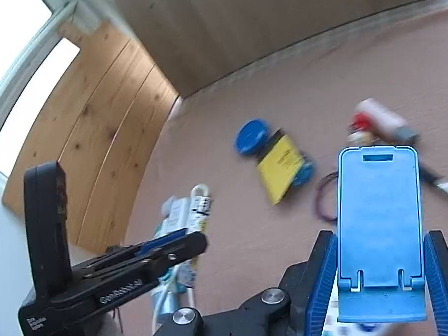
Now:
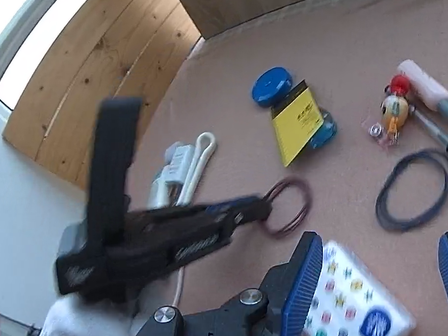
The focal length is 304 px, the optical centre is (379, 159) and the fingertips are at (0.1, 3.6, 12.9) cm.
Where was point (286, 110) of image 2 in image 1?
[268, 156]
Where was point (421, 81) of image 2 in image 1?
[380, 115]
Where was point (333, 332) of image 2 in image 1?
[336, 329]
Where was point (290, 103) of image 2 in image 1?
[270, 150]
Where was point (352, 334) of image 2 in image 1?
[351, 327]
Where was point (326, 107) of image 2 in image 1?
[305, 149]
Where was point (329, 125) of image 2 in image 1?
[308, 164]
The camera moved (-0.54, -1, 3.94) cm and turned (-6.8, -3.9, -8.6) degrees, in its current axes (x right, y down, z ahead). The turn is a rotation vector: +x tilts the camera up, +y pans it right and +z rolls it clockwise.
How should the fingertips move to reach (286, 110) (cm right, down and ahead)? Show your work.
Match in image 1: (268, 156)
Lens distortion: small
Corrected for the turn = (268, 156) rotated by (6.8, 3.9, 8.6) degrees = (294, 105)
Shift in x = 294 - 286 = 8 px, too small to triangulate
Depth by eye ≈ 26.7 cm
Right of the camera ≈ -8.5 cm
Down from the camera ≈ -4.6 cm
From the fingertips = (right, down, depth) - fingertips = (-8.5, -4.6, 26.7) - (0.1, 3.6, 12.9) = (-8.6, -8.2, 13.8) cm
Is that point where the fingertips would close? no
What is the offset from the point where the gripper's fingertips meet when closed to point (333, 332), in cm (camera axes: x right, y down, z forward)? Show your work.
Match in image 1: (336, 329)
Lens distortion: large, but it has little effect on this depth
Corrected for the turn = (336, 329) rotated by (6.8, 3.9, 8.6) degrees = (338, 277)
Shift in y = 277 - 332 = -55 px
Pixels from centre = 277 - 159 = 118 px
Depth = (focal length × move down - pixels from centre × move ahead) / shift = (304 × (-1) - 118 × 3.94) / (-55) = (-304 - 464.92) / (-55) = -768.92 / (-55) = 14.0 cm
Right of the camera ≈ -2.4 cm
Down from the camera ≈ 9.1 cm
From the fingertips = (right, down, depth) - fingertips = (-2.4, 9.1, 14.0) - (0.1, 3.6, 12.9) = (-2.5, 5.5, 1.1) cm
Is that point where the fingertips would close? no
